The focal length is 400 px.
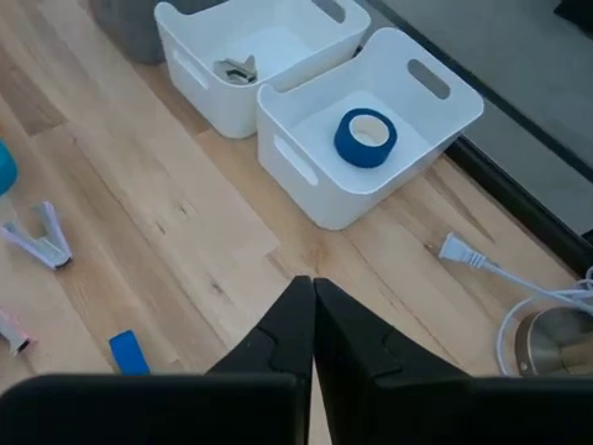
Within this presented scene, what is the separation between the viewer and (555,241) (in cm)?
42.3

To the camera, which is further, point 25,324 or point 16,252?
point 16,252

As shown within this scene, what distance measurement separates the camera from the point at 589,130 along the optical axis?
1860 mm

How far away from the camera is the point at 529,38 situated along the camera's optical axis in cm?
214.2

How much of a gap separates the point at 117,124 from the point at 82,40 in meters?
0.134

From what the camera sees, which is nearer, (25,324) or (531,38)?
(25,324)

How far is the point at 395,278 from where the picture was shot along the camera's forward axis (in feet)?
1.244

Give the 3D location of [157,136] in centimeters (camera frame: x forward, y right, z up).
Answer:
(40.5, -14.3, 8.8)

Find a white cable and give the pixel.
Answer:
[463, 252]

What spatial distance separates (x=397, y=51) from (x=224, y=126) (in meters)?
0.201

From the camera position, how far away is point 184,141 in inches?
16.09

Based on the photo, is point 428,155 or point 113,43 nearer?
point 428,155

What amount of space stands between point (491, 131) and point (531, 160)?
0.648 ft

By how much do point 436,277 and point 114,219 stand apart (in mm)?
304

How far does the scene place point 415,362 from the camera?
62 millimetres

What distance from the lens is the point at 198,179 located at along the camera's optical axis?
390mm

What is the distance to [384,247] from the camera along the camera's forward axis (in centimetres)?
39.3

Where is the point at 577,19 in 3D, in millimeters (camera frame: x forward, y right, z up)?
(2242, 1516, 1099)
